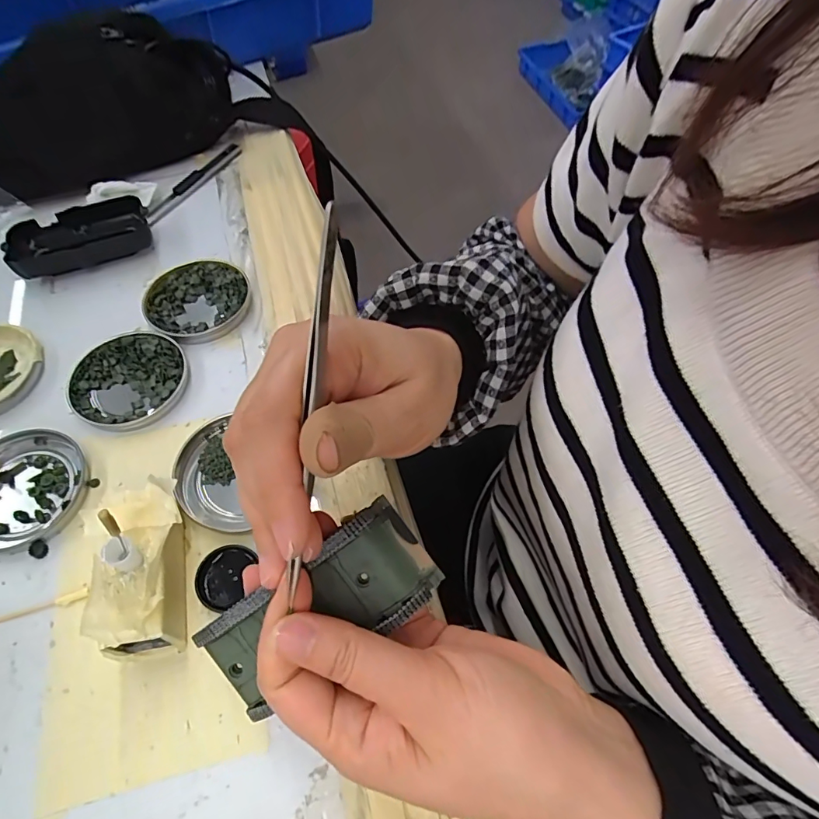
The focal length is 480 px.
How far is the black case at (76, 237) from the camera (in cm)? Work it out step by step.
Endpoints: (3, 261), (146, 218)
Real size ≈ 12.2 cm
Apparent size = √((146 − 3)² + (261 − 218)²) = 149 px
Distance from the camera = focal length × real size ÷ apparent size = 480 × 12.2 ÷ 149 = 39.3 cm
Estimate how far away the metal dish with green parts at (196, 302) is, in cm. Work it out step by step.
Endpoints: (142, 300), (251, 300)
Real size ≈ 8.1 cm
Apparent size = 251 − 142 = 109 px
Distance from the camera = focal length × real size ÷ apparent size = 480 × 8.1 ÷ 109 = 35.7 cm
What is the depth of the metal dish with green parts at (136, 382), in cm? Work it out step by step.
Endpoints: (68, 382), (188, 382)
Real size ≈ 8.1 cm
Apparent size = 188 − 68 = 120 px
Distance from the camera = focal length × real size ÷ apparent size = 480 × 8.1 ÷ 120 = 32.4 cm
